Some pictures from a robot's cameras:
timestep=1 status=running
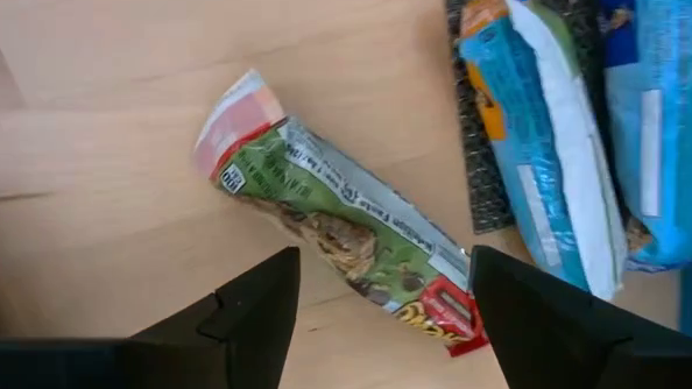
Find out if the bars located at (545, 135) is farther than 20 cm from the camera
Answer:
No
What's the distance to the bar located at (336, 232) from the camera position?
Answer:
11.4 cm
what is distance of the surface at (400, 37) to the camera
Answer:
12.8 cm
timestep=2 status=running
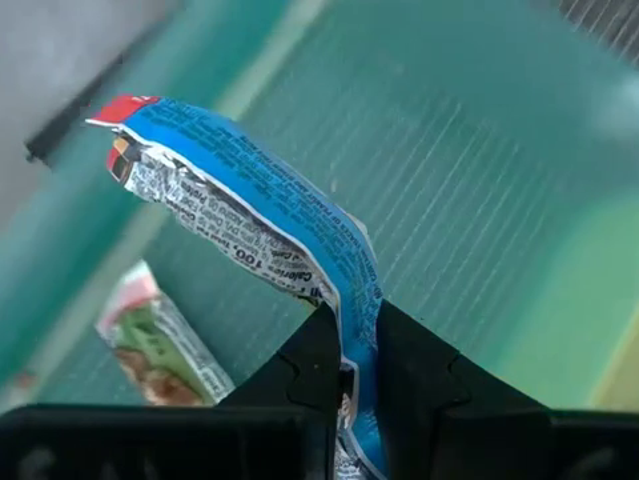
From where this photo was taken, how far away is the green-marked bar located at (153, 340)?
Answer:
16.8 cm
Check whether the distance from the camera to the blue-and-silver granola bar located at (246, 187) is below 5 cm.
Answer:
No
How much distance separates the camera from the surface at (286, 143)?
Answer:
21.5 cm
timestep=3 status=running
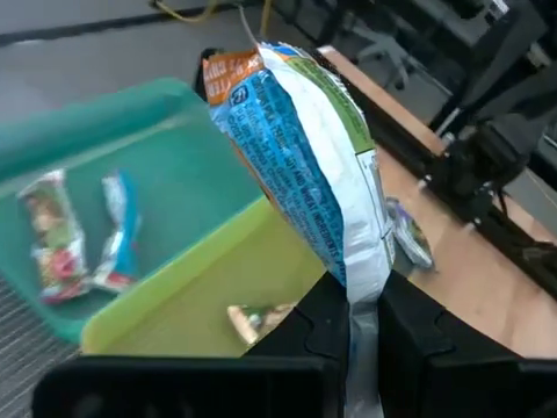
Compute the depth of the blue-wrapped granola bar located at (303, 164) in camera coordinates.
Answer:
8.3 cm
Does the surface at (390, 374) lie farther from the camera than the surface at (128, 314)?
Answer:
No
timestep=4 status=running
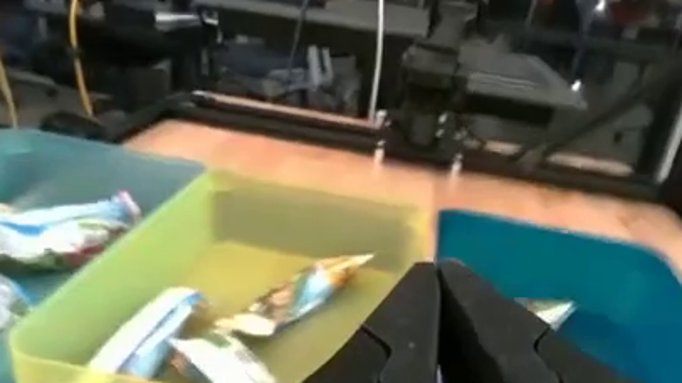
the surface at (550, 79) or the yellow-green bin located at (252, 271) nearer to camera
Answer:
The yellow-green bin located at (252, 271)
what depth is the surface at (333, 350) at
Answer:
35.9 cm
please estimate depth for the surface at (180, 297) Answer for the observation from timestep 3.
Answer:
36.5 cm
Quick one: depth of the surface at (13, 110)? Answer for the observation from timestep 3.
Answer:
134.1 cm
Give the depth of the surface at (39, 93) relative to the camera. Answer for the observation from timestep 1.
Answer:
10.8 cm
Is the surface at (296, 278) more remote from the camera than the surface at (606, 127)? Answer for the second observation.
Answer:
No
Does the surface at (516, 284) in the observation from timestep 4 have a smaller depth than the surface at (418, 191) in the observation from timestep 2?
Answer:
No
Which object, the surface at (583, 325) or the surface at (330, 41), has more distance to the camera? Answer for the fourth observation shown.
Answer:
The surface at (330, 41)
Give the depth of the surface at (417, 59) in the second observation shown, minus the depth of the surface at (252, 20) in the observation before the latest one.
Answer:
-215.7 cm
